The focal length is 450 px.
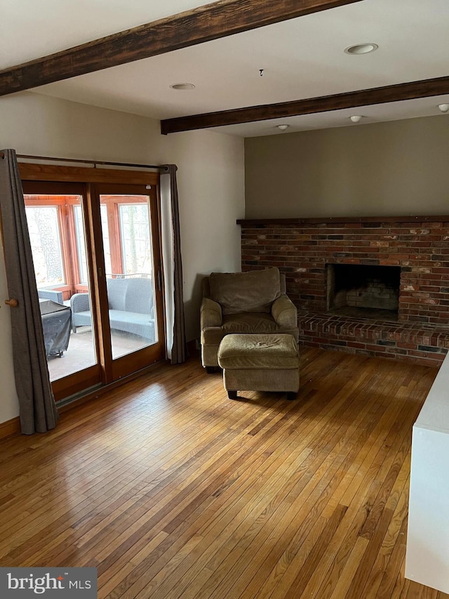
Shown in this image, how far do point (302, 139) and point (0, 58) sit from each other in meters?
3.67

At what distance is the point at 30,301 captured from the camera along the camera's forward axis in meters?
3.16

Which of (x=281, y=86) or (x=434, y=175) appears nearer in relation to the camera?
(x=281, y=86)

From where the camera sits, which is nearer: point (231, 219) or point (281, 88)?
point (281, 88)

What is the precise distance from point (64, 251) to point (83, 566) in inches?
92.7

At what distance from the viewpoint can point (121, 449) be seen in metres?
3.10

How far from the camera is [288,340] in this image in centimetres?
383

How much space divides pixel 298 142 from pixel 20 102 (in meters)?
3.26

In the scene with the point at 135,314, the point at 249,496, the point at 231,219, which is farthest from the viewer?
the point at 231,219

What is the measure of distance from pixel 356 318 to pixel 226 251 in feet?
5.74

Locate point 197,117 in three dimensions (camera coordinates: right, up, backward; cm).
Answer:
(-25, 169, -418)

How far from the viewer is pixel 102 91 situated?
3240 mm

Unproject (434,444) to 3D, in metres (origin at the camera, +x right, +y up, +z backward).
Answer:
(0.84, -0.58, -1.80)

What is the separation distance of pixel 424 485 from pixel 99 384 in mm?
2978

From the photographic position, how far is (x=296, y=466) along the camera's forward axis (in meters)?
2.84

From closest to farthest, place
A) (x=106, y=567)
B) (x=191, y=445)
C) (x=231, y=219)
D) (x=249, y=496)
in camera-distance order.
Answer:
(x=106, y=567)
(x=249, y=496)
(x=191, y=445)
(x=231, y=219)

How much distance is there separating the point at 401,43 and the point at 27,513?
3.26 metres

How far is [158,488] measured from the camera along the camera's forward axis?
2.65 m

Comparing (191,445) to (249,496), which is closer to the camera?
(249,496)

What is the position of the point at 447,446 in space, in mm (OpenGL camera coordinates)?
(886, -584, -1781)

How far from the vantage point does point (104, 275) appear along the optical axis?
13.1 feet

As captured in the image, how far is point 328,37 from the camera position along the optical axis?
2303 mm

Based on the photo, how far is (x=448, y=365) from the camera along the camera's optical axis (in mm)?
2439
